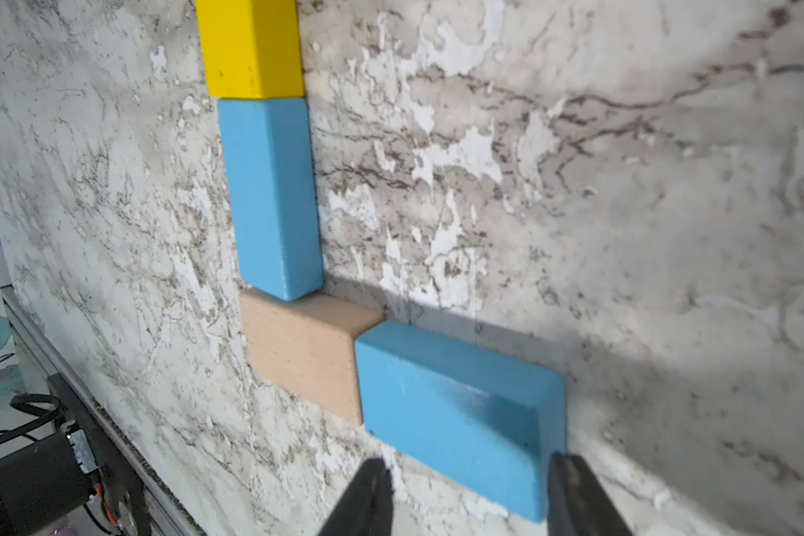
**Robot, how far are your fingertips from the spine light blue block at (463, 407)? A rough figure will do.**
about 17 millimeters

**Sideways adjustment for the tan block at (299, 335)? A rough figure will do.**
left by 51 millimeters

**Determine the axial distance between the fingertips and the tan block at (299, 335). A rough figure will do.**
about 53 millimeters

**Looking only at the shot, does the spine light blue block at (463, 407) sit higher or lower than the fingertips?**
higher

